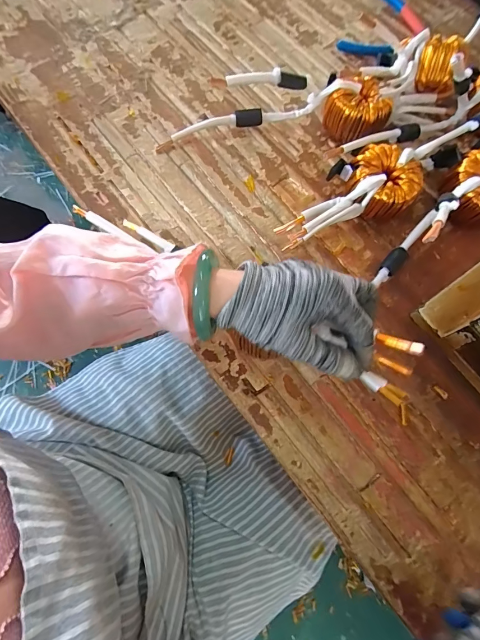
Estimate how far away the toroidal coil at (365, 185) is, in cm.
35.2
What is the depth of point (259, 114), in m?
0.356
